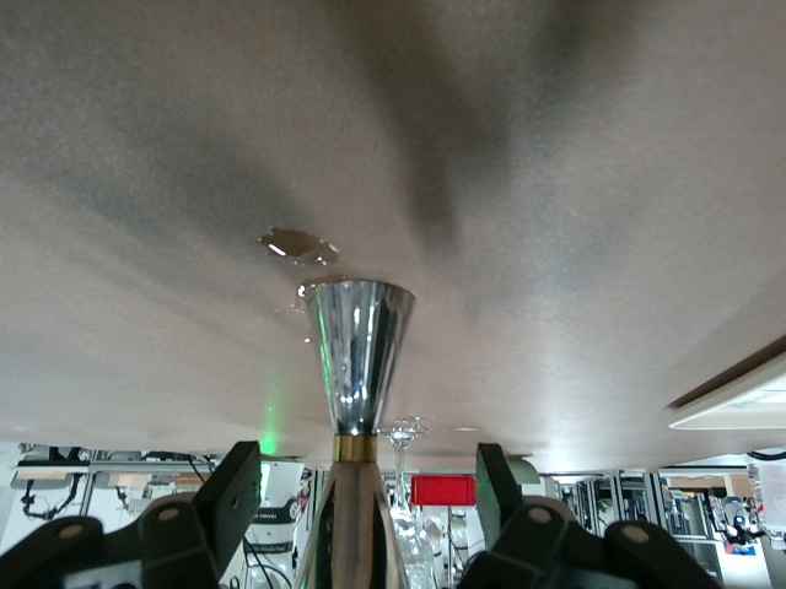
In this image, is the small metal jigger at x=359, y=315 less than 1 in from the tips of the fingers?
no
